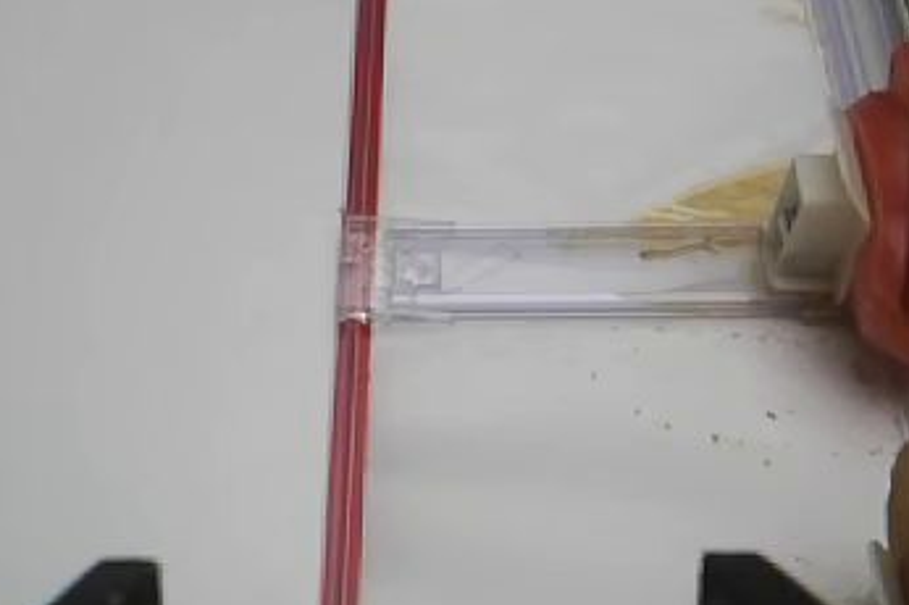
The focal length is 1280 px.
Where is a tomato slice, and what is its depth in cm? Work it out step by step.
Position in the image: (884, 132)
Edges: (873, 93), (898, 360)
Size in pixels = sqrt((898 - 873)^2 + (360 - 93)^2) = 268 px
True size ≈ 8.1 cm
Distance = focal length * true size / size in pixels = 1280 * 8.1 / 268 = 38.7 cm
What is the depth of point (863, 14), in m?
0.466
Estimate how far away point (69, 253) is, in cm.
41.9
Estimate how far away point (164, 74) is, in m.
0.461
